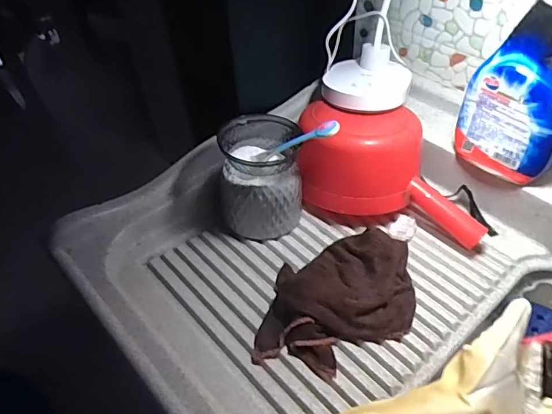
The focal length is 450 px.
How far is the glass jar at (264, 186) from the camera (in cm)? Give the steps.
Edges: (258, 114), (260, 241)
True span: about 16.0 cm
Span in pixels = sqrt((260 - 258)^2 + (241 - 114)^2) = 127 px
Depth = focal length * true span / span in pixels = 450 * 16.0 / 127 = 56.7 cm
